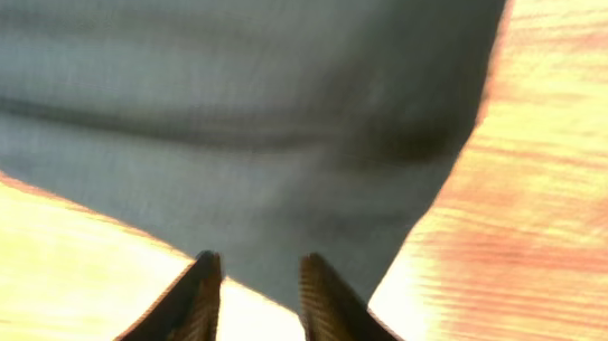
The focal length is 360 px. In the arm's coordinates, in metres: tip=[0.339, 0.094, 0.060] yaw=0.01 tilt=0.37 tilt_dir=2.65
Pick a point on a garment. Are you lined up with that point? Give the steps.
Garment: at (221, 84)
Spot straight below the gripper: (311, 180)
Error right in the picture ≈ -0.043 m
Error up in the picture ≈ 0.040 m
Picture right, in the arm's axes = (cos(yaw), sin(yaw)) = (cos(0.01), sin(0.01)) = (1.000, 0.010)
Picture up, in the arm's axes = (-sin(yaw), cos(yaw)) = (-0.010, 1.000)
Move = error right × picture right + error up × picture up = -0.043 × (1.000, 0.010) + 0.040 × (-0.010, 1.000) = (-0.043, 0.040) m
Goal = tip + move = (0.339, 0.094) + (-0.043, 0.040) = (0.296, 0.134) m
Length of the move = √((-0.043)² + 0.040²) = 0.059 m
Lined up (within 0.02 m)? 0.059 ≥ 0.02, so no
